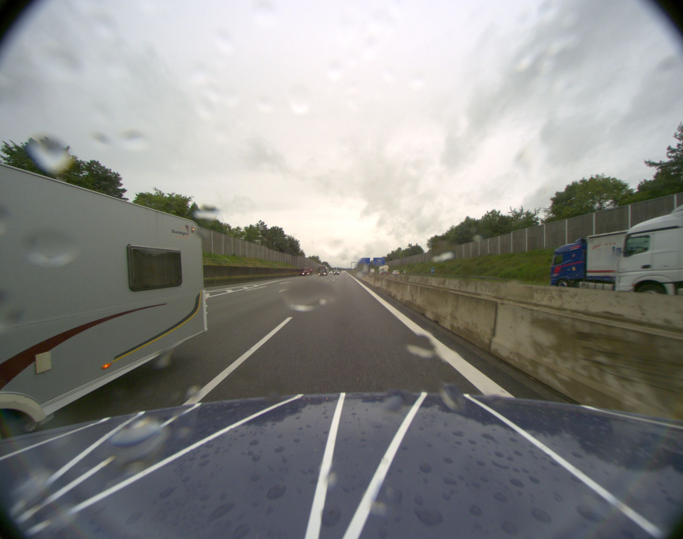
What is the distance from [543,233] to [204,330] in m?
52.7

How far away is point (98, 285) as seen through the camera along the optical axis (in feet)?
8.69

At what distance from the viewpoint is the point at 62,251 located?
7.58 ft

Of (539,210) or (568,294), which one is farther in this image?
(539,210)

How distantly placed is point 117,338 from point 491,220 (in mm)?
67807

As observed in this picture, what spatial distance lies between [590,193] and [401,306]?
4276 cm

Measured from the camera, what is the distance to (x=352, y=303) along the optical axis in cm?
1152

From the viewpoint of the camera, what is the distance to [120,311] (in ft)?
9.44

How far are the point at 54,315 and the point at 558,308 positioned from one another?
34.5ft

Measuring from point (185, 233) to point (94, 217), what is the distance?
1.47 metres

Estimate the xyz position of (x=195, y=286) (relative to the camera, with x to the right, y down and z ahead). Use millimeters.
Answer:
(-2622, 299, 4340)

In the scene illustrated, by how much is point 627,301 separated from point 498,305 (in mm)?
4558

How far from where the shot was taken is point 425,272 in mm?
79024

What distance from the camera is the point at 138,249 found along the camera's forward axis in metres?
3.21

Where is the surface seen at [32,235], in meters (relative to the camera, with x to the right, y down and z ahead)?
(-2.65, -0.29, 2.09)

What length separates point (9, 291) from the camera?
1.96 metres

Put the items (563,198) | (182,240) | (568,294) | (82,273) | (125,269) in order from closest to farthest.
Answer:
(82,273), (125,269), (182,240), (568,294), (563,198)

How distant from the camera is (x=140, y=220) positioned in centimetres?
323

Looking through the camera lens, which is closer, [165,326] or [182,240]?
[165,326]

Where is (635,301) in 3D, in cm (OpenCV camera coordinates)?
(674, 74, 545)

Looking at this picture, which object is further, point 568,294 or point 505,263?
point 505,263

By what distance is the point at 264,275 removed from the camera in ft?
174

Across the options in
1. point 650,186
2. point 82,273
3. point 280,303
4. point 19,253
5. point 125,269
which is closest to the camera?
point 19,253
